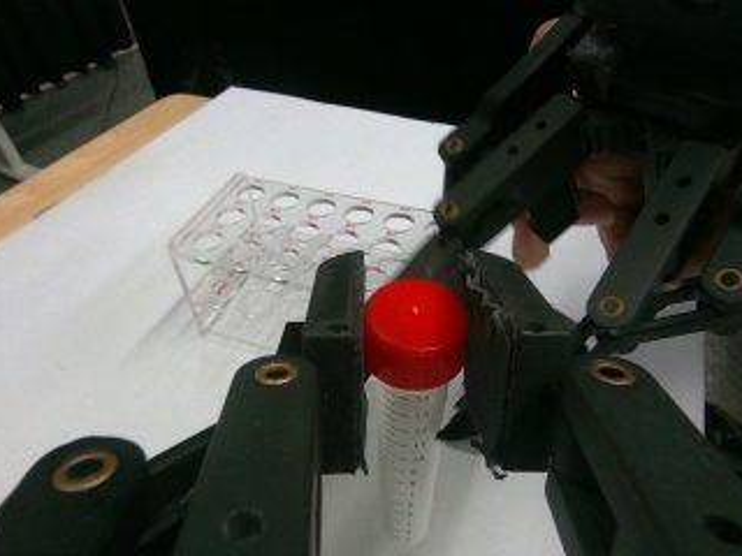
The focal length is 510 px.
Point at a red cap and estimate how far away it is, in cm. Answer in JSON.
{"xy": [416, 327], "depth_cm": 9.1}
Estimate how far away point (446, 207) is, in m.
0.152
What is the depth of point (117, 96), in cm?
205.2
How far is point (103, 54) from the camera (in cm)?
225.7
